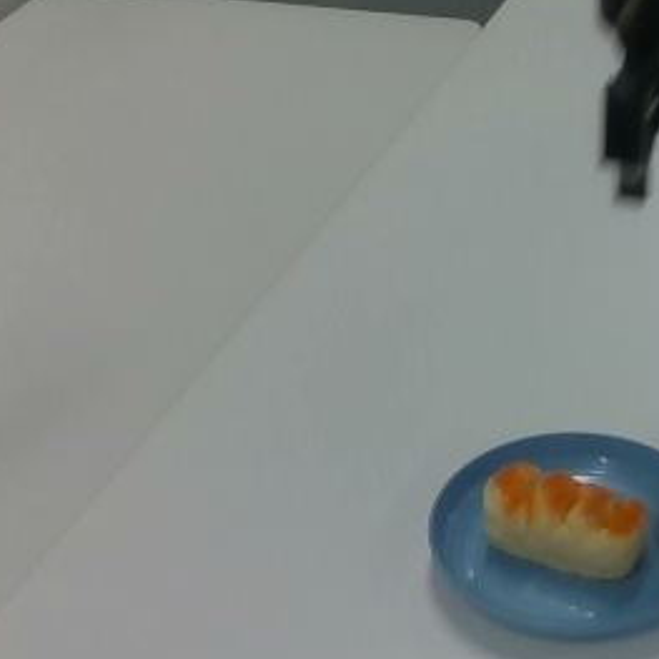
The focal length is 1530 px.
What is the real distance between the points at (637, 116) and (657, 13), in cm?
6.2
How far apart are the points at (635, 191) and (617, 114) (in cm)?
7.0
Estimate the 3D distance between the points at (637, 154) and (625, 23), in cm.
8.0
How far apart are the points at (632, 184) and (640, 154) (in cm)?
3.8
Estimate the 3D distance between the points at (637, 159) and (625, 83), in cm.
4.8
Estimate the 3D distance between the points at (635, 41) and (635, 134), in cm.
5.6
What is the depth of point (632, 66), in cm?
95.4
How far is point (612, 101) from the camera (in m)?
0.937
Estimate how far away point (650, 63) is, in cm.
94.7
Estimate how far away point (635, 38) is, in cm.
93.8
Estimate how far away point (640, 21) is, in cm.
92.7
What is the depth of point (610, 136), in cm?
95.2
